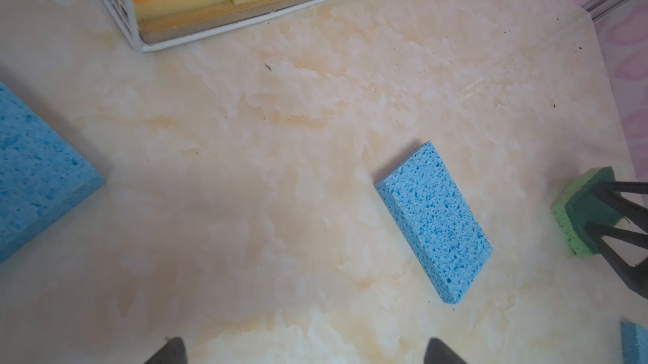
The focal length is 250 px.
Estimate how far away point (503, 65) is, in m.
0.349
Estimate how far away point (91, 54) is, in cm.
15.8
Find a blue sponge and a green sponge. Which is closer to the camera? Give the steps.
Blue sponge: at (422, 196), depth ≈ 22.7 cm
Green sponge: at (577, 209), depth ≈ 31.5 cm
Comparison: 22.7 < 31.5
Answer: blue sponge
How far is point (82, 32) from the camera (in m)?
0.158
